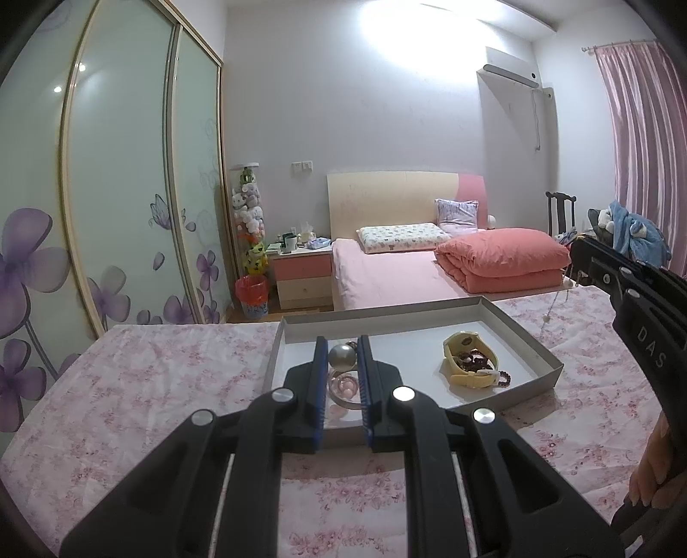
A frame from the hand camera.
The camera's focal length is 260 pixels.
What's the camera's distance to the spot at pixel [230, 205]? 6.6 feet
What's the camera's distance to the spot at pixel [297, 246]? 6.6 feet
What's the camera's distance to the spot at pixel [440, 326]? 1.2 feet
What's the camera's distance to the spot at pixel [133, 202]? 2.9 feet
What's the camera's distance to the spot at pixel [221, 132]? 5.9 feet
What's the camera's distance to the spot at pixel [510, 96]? 6.1 feet
